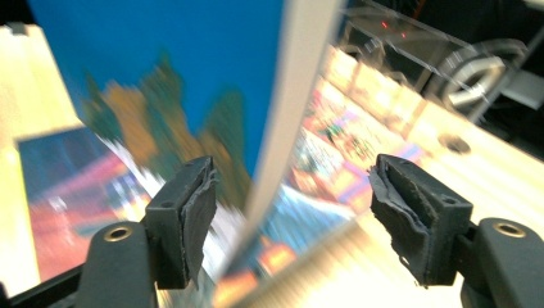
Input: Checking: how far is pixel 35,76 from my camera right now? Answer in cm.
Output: Approximately 35.6 cm.
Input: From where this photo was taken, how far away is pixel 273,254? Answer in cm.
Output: Approximately 15.0 cm.
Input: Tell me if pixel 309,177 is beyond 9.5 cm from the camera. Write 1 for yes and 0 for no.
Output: 1
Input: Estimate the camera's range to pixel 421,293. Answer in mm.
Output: Approximately 224 mm.
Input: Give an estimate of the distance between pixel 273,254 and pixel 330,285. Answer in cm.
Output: Approximately 9.4 cm.
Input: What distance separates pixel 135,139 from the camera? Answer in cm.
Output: Approximately 16.1 cm.
